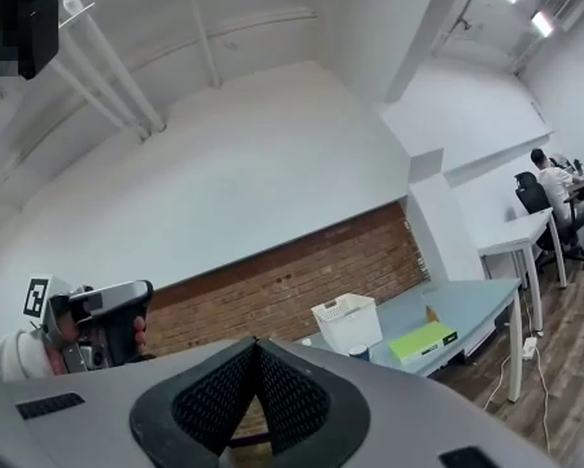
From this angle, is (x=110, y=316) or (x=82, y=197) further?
(x=82, y=197)

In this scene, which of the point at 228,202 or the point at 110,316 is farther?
the point at 228,202

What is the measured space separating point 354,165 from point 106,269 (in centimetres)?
215.6

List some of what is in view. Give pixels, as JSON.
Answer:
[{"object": "pale blue bench", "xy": [474, 305]}]

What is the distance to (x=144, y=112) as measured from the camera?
3.799 feet

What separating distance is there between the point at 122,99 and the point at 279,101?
1.38 metres

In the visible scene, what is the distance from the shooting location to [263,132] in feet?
4.96

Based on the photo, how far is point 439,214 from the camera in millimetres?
1438

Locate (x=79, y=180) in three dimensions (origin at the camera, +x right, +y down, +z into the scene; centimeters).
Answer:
(-208.7, -55.6, 122.3)

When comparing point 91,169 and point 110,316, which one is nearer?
point 110,316

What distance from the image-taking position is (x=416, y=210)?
1.50 metres

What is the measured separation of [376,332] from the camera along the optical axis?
867mm

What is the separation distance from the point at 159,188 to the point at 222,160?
1.805 ft

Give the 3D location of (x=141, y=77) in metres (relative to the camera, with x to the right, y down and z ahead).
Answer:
(-1.224, -1.378, 1.092)

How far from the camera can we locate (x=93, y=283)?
1.06 meters

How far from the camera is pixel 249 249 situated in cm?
128.1

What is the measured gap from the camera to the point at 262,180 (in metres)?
1.41

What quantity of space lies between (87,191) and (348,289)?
2485 millimetres
